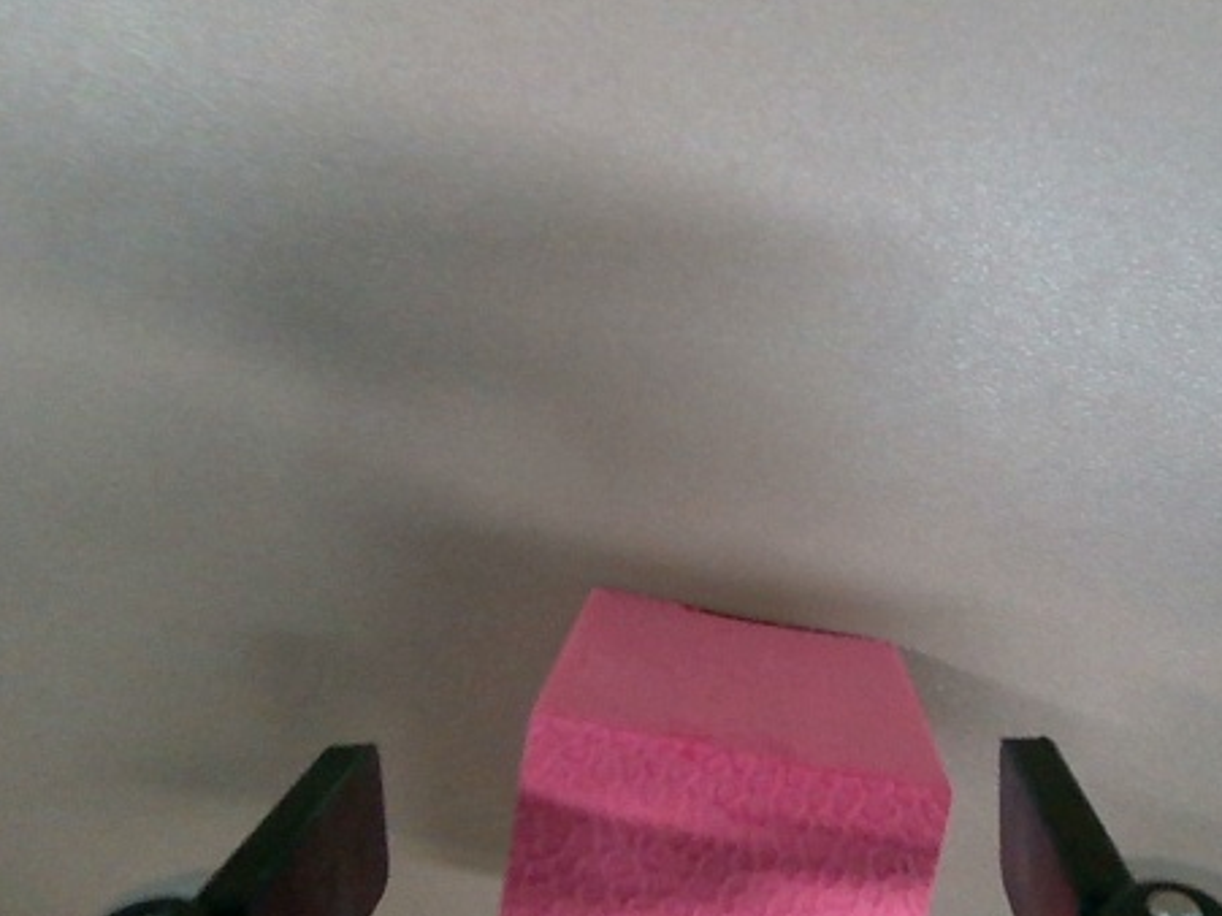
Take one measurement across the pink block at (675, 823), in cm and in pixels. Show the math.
True size ≈ 5.7 cm
Opposite edges: (522, 801), (935, 862)
Size in pixels = sqrt((935 - 522)^2 + (862 - 801)^2) = 417 px
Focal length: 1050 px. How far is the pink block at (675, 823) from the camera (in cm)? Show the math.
Depth = focal length * true size / size in pixels = 1050 * 5.7 / 417 = 14.4 cm
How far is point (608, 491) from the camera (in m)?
0.200
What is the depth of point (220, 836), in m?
0.208
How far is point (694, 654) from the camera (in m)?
0.178
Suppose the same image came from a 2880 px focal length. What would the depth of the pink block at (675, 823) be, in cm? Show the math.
Depth = focal length * true size / size in pixels = 2880 * 5.7 / 417 = 39.4 cm
